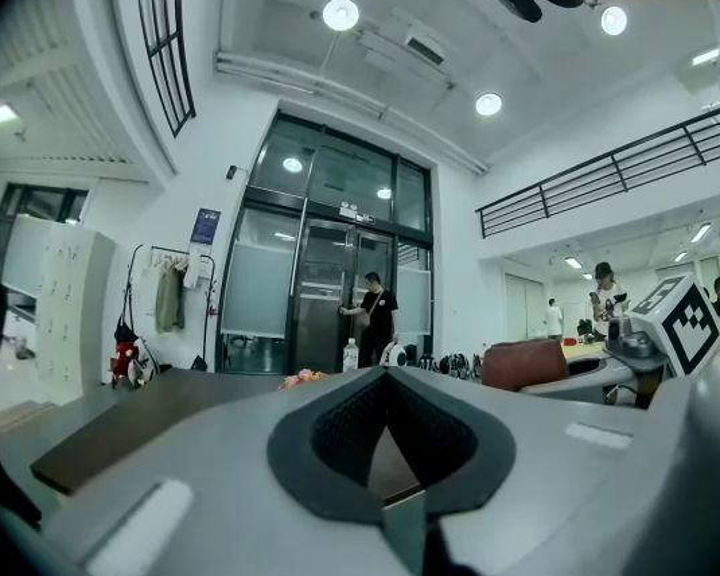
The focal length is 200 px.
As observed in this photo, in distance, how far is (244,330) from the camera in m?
2.635

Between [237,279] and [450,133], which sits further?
[450,133]

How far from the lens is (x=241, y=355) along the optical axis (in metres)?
2.700

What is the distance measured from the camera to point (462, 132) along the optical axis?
137.07 inches

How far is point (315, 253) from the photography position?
3.105 meters

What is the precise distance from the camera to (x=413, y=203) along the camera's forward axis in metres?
4.055

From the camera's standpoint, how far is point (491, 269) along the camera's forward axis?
14.208 feet

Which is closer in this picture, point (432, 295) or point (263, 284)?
point (263, 284)

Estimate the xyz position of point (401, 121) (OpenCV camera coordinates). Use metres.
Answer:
(0.778, -3.407, 3.308)

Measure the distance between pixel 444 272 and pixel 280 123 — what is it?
4.280 meters

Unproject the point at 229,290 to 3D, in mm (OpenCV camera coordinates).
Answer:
(-1789, 56, 2598)

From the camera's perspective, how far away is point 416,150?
375.3 cm

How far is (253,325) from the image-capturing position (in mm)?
2692

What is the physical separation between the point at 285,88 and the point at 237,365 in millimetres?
4649

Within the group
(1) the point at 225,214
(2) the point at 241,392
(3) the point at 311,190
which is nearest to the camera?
(2) the point at 241,392

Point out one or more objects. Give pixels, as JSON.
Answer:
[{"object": "flowers", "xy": [304, 377]}]

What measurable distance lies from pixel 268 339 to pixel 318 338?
0.714 meters

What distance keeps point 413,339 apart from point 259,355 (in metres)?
2.635
